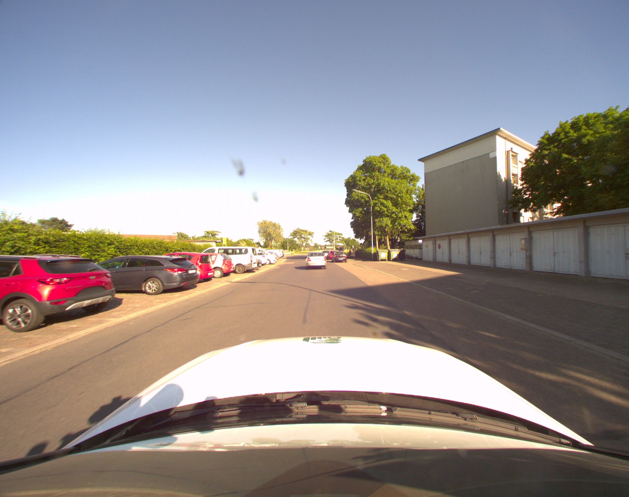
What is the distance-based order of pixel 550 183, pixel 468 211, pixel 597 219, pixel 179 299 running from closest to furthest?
pixel 179 299 < pixel 597 219 < pixel 550 183 < pixel 468 211

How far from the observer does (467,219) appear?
33.9 metres

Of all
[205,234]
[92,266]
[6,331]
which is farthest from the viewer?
[205,234]

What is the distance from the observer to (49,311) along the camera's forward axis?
16.0 ft

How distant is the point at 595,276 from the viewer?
10.5m

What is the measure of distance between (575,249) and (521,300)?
27.1 feet

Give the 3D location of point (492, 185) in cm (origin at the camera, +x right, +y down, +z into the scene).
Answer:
(2298, -805, 3115)

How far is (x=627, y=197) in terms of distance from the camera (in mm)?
16469

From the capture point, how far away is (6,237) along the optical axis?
347 inches

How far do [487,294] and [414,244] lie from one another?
24.0 metres

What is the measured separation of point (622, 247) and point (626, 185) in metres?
17.2

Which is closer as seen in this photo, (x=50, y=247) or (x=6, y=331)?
(x=6, y=331)

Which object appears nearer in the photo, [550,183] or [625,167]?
[625,167]

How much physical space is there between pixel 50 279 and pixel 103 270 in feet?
3.72

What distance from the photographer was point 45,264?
16.5 ft

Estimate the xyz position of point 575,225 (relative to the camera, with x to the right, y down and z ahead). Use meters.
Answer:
(12.26, -1.01, 11.23)

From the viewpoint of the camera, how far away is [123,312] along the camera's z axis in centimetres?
626

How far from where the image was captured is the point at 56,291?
494cm

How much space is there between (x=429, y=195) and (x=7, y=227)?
4310 cm

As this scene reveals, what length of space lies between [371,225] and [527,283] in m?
20.6

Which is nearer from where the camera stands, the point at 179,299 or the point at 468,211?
the point at 179,299

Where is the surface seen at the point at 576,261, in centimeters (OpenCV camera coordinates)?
(1240, 68, 1133)

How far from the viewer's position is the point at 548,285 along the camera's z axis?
29.5 feet
